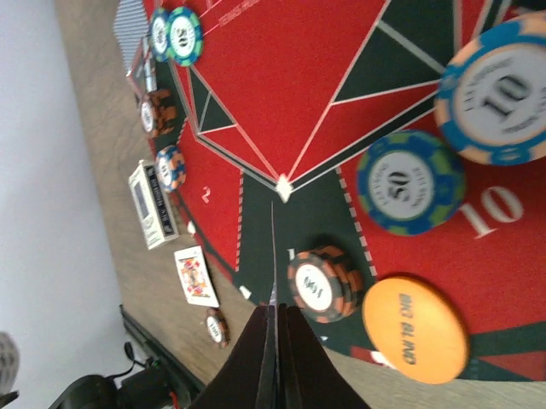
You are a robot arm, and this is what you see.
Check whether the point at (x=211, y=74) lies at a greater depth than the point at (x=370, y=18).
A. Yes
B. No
A. Yes
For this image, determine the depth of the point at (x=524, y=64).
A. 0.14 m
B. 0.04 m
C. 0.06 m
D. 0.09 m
D. 0.09 m
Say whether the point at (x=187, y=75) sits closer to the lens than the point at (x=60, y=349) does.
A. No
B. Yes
B. Yes
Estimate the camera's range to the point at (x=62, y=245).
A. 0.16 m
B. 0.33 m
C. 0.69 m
C. 0.69 m
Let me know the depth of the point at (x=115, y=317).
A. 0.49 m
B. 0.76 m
B. 0.76 m
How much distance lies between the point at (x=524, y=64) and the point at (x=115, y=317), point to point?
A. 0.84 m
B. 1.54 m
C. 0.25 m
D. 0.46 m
A. 0.84 m
